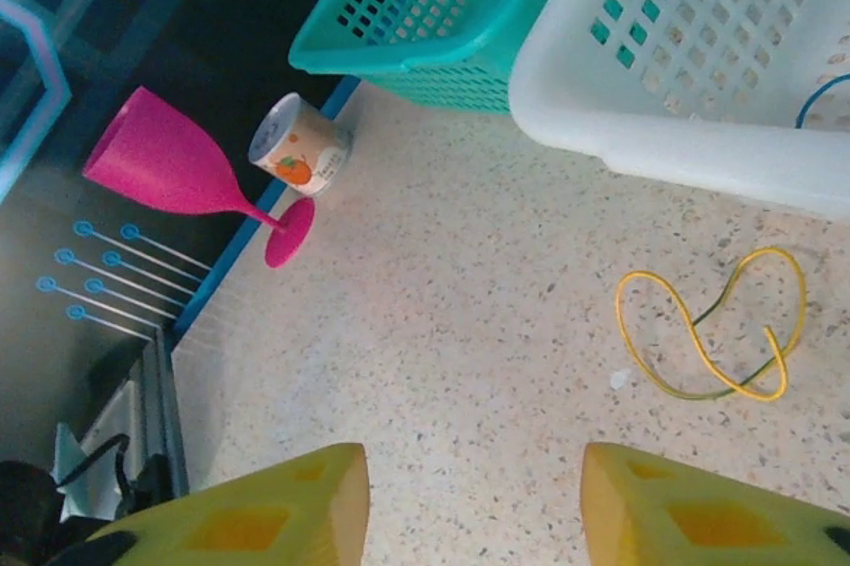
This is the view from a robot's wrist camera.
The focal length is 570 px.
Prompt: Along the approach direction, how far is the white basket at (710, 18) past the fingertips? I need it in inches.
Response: 6.7

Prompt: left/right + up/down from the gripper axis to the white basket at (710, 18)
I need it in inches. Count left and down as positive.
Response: [-3.7, -2.4]

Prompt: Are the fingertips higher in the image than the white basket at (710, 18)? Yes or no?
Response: No

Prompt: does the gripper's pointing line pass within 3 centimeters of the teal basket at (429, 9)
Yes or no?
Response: No

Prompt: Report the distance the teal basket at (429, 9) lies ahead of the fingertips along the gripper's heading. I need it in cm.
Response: 42.8

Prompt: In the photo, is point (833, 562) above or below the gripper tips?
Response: Below

